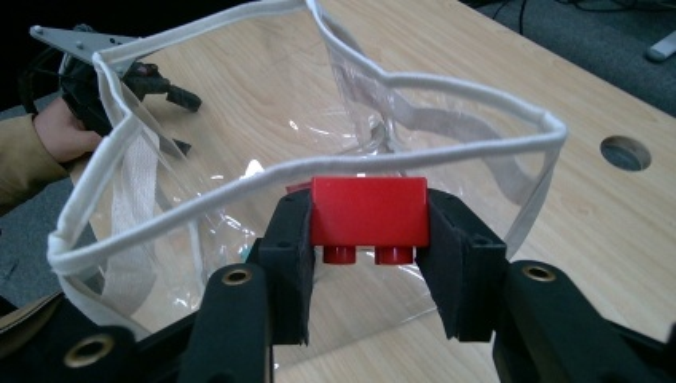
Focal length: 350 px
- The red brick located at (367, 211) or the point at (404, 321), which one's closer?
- The red brick located at (367, 211).
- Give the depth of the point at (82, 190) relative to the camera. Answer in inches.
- 6.2 in.
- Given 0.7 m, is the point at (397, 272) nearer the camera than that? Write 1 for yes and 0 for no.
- 1
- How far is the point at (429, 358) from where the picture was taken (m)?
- 0.291 m.
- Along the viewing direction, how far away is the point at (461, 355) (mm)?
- 290 mm.
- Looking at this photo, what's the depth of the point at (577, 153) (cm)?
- 38.3 cm.
